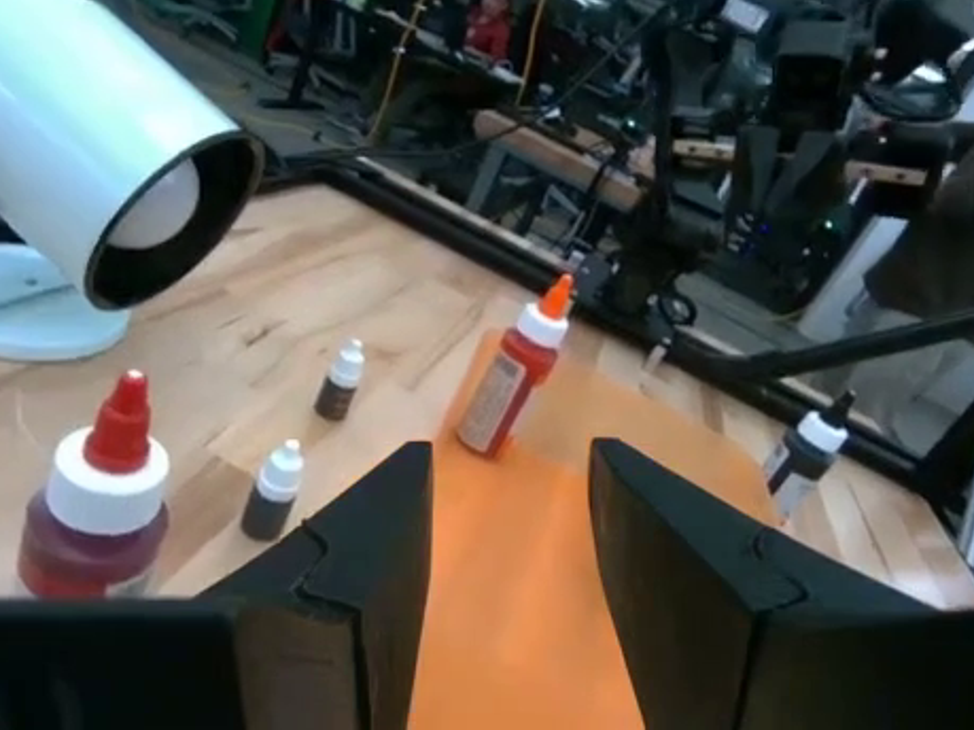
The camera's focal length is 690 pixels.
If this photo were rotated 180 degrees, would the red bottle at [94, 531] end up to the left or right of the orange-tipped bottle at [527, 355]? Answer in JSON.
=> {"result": "right"}
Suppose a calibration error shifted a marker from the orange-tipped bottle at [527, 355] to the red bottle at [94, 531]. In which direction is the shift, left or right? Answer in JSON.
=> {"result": "left"}
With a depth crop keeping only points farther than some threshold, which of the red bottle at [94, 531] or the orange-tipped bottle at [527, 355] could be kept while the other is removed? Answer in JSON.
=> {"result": "the orange-tipped bottle"}
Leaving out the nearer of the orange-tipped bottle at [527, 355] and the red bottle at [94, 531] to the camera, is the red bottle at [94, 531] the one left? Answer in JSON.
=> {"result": "no"}
